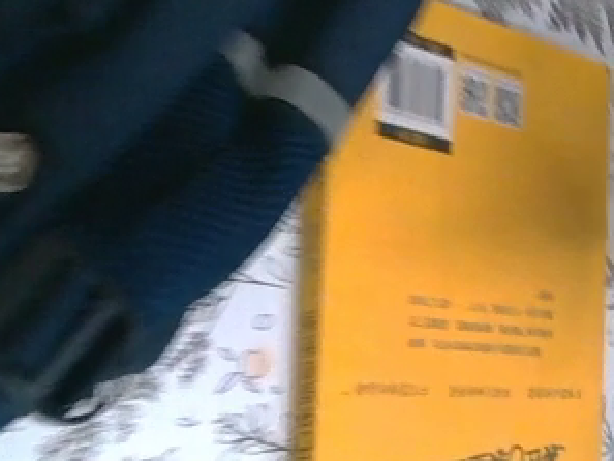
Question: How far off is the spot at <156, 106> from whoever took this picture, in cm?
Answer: around 18 centimetres

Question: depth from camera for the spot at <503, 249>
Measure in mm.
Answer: around 297 millimetres

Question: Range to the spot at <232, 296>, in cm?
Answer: around 25 centimetres

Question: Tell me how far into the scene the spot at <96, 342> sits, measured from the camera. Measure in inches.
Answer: around 6 inches

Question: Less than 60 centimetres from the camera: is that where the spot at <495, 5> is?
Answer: yes

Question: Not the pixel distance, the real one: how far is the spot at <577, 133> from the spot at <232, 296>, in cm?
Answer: around 17 centimetres

